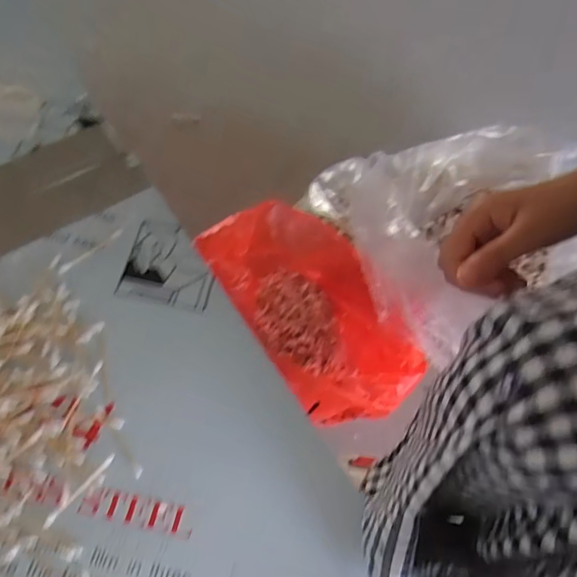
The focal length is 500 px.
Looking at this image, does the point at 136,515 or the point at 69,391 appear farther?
the point at 69,391

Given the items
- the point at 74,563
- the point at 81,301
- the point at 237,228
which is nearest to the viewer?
the point at 74,563

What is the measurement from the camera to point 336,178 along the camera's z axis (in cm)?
95.7

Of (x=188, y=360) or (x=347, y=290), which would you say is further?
(x=347, y=290)

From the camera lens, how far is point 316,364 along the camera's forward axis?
0.833 meters

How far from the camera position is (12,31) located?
796 mm

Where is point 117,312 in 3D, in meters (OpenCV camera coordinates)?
(-0.164, 0.026, 0.493)

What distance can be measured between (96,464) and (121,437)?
0.029 metres

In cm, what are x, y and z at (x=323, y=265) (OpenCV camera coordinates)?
(6.7, -3.8, 90.2)

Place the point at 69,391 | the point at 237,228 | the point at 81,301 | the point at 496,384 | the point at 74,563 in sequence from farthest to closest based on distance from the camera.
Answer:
the point at 237,228 > the point at 81,301 > the point at 69,391 > the point at 74,563 > the point at 496,384

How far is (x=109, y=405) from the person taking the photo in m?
0.449

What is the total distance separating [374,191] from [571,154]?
30.7 centimetres

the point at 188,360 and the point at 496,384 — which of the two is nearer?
the point at 496,384

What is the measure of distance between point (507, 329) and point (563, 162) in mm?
653

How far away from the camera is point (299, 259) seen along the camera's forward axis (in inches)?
35.76

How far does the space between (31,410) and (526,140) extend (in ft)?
2.809

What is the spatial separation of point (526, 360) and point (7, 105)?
2.013 ft

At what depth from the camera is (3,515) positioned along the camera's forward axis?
402 mm

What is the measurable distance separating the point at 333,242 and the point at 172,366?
0.478 meters

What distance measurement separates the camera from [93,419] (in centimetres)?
44.2

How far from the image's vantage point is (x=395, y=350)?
753 millimetres

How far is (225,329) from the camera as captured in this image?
485mm

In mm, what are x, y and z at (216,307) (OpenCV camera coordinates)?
(-69, 21, 497)
